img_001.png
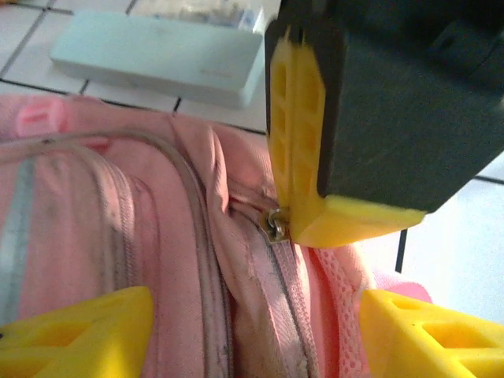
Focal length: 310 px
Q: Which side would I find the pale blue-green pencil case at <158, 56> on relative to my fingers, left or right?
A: left
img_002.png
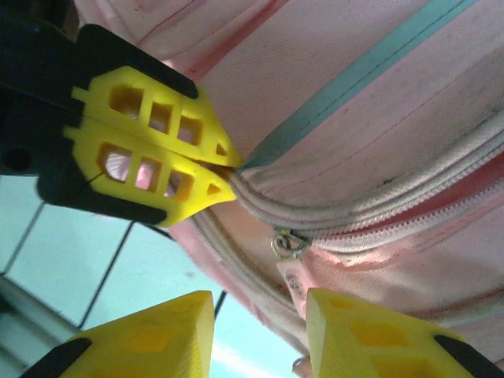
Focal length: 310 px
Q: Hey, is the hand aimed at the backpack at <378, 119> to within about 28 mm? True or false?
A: false
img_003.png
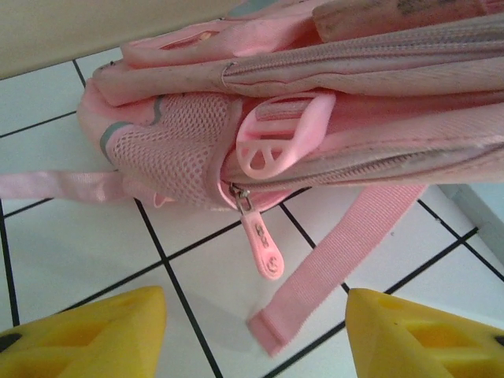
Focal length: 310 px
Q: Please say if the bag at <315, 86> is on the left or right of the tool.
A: right
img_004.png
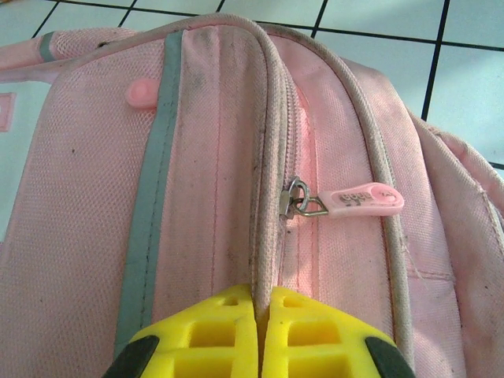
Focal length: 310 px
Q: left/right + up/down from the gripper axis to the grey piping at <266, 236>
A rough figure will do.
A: right 3 mm, up 22 mm
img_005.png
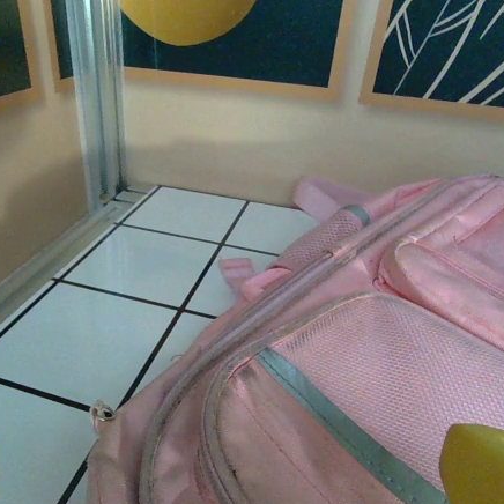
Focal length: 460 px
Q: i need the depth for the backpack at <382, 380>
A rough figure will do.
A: 188 mm
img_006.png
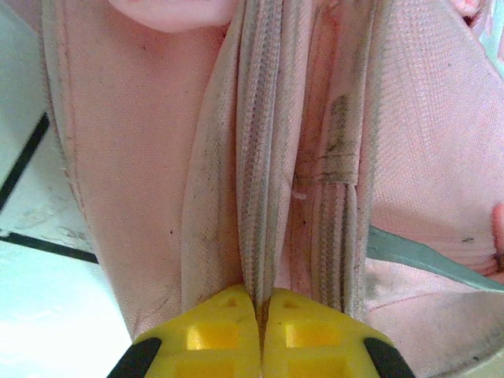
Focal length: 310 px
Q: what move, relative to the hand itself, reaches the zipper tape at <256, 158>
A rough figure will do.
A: right 0 mm, up 41 mm, forward 16 mm
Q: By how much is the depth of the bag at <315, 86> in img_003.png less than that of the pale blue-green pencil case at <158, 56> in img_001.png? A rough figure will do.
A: 155 mm
